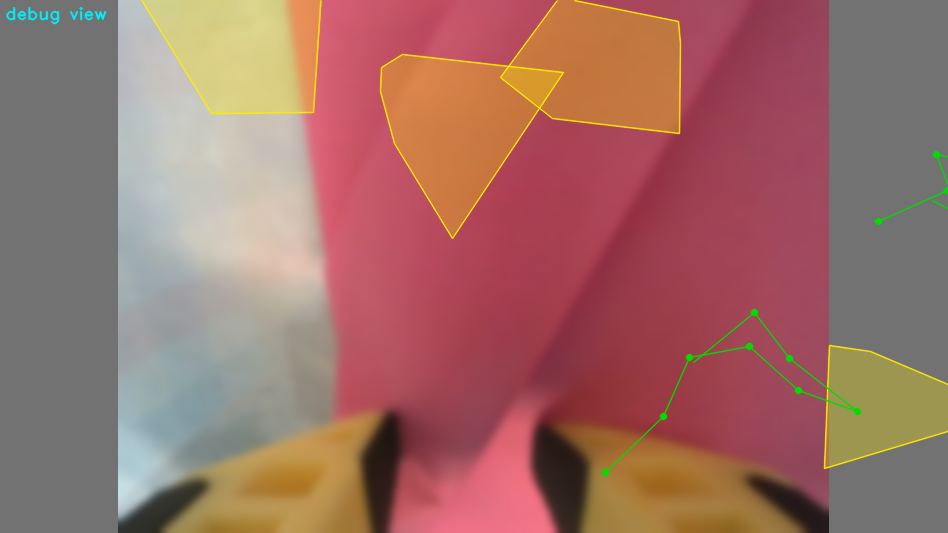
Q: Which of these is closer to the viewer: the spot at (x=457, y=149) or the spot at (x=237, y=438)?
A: Looks like the spot at (x=457, y=149).
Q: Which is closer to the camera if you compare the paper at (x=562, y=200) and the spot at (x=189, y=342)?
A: The paper at (x=562, y=200) is closest.
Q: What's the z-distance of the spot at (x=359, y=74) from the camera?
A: 7.3 centimeters, roughly.
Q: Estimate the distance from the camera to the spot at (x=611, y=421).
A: About 7.9 centimeters from the camera.
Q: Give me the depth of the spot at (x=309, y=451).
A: About 7.1 centimeters from the camera.
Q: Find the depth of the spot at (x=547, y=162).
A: Its depth is about 6.6 centimeters.
